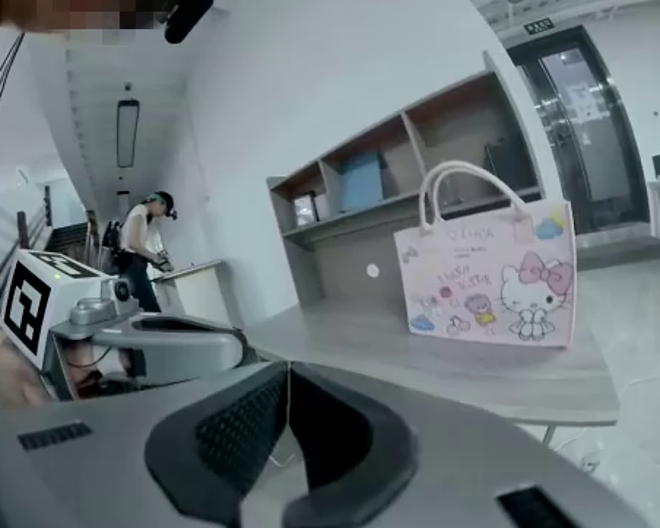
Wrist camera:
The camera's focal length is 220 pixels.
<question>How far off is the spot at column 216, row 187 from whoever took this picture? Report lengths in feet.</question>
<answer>4.7</answer>
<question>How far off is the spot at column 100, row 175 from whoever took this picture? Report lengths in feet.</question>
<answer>6.8</answer>
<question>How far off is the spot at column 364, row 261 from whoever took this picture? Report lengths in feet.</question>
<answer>2.8</answer>
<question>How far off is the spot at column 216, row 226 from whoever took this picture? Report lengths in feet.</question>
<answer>5.2</answer>
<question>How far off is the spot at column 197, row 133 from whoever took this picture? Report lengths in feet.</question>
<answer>4.8</answer>
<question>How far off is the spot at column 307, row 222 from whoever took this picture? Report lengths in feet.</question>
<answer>3.0</answer>
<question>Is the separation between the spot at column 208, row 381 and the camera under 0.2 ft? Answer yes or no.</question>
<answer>no</answer>
